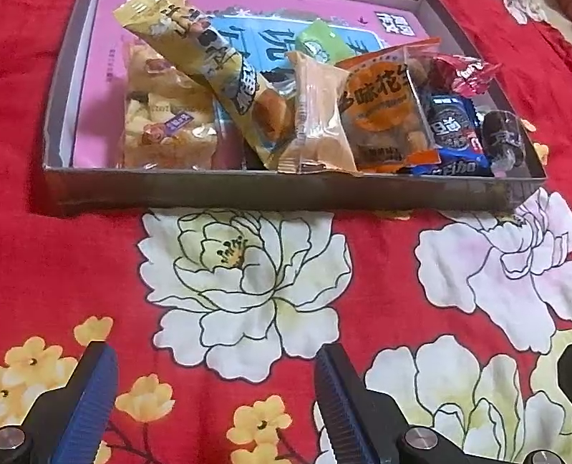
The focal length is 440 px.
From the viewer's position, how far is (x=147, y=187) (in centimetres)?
19.6

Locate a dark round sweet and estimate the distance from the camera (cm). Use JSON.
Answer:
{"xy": [505, 138], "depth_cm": 24.3}

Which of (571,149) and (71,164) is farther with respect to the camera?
(571,149)

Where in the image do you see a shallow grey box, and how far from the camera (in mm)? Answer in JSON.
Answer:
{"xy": [287, 195], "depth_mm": 222}

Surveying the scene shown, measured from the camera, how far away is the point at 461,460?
0.072 metres

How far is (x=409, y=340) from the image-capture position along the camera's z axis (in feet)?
0.699

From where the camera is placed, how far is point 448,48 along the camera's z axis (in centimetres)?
34.5

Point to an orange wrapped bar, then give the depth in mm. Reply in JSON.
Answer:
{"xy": [319, 116], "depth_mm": 205}

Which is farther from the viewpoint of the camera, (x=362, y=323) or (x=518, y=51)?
(x=518, y=51)

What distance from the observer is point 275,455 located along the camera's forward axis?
0.166 metres

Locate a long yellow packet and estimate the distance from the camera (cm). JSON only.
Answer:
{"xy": [208, 63], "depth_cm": 19.8}

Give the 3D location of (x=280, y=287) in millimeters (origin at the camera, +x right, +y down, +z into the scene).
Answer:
(-3, 27, 211)

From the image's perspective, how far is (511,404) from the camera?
0.669ft

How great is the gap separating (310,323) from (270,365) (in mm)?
29

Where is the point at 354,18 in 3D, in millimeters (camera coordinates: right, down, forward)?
(63, -182, 347)

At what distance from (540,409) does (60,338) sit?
251mm

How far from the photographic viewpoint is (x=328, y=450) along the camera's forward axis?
0.173 m

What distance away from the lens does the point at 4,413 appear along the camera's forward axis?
138 mm

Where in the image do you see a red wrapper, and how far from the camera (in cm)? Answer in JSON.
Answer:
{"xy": [466, 73], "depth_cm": 22.1}

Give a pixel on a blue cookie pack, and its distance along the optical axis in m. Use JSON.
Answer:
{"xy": [455, 127], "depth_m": 0.258}

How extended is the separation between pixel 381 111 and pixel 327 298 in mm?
103

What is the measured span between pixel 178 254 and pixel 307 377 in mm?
83
